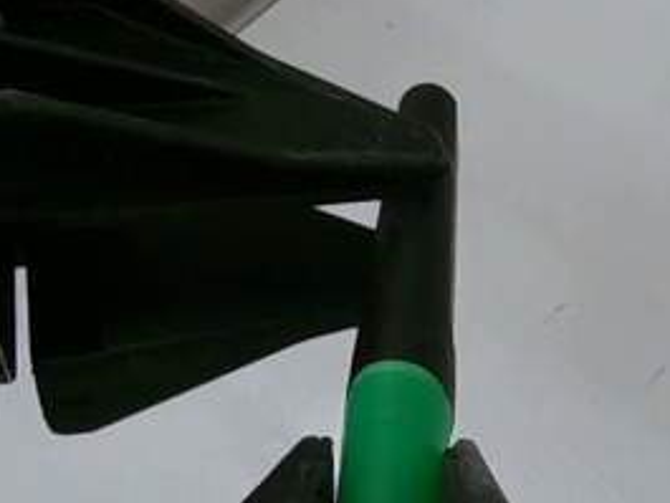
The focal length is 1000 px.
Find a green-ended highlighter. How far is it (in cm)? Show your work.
Location: (398, 395)
Endpoints: (355, 356), (454, 364)
Size in pixels = √((454 − 355)² + (364 − 356)²) = 99 px
Physical size ≈ 1.5 cm
Distance from the camera = focal length × physical size / size in pixels = 1000 × 1.5 / 99 = 15.2 cm
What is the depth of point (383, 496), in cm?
13.3
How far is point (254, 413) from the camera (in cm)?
54.1
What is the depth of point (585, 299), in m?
0.537
